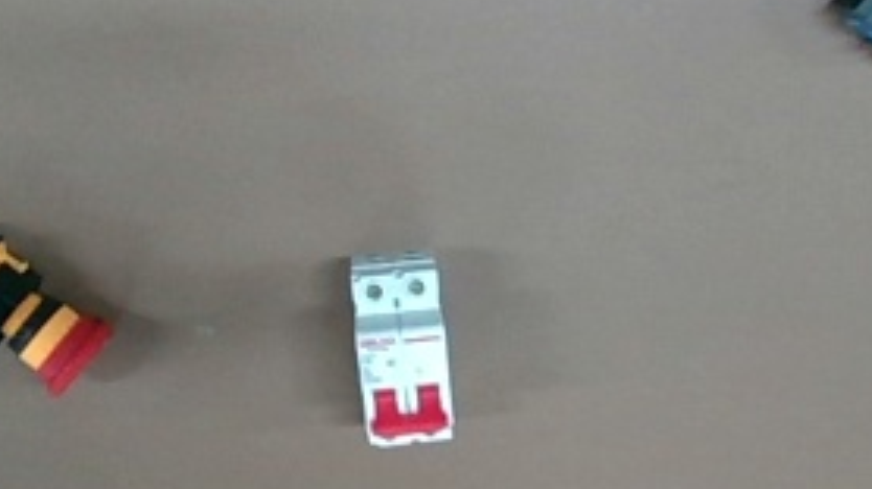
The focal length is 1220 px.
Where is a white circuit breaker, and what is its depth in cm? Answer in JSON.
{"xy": [396, 286], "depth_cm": 50.0}
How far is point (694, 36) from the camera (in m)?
0.523
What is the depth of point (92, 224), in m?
0.519
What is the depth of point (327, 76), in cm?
51.1
